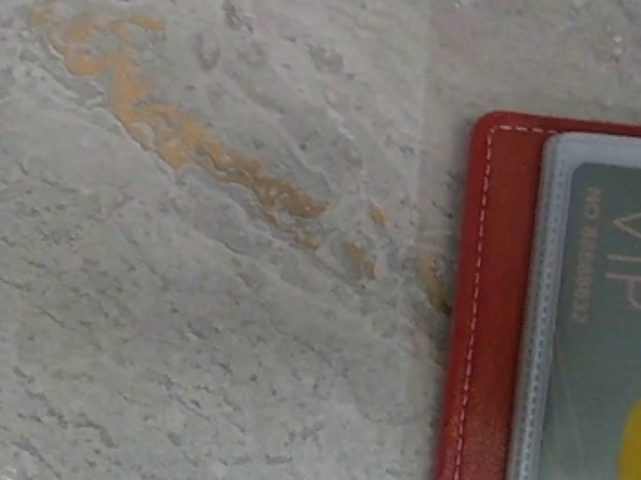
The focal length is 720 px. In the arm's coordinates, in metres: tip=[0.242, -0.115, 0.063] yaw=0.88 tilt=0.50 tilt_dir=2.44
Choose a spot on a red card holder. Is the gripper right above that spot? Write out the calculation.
Red card holder: pixel (508, 141)
Spot straight below the gripper: (261, 360)
Offset right in the picture ≈ 0.050 m
Offset up in the picture ≈ 0.044 m
Picture right, in the arm's axes = (cos(yaw), sin(yaw)) = (cos(0.88), sin(0.88)) = (0.637, 0.771)
Picture up, in the arm's axes = (-sin(yaw), cos(yaw)) = (-0.771, 0.637)
Move = offset right × picture right + offset up × picture up = 0.050 × (0.637, 0.771) + 0.044 × (-0.771, 0.637) = (-0.002, 0.067) m
Goal = tip + move = (0.242, -0.115) + (-0.002, 0.067) = (0.240, -0.048) m
Distance to move = √((-0.002)² + 0.067²) = 0.067 m
Lined up (within 0.02 m)? 0.067 ≥ 0.02, so no
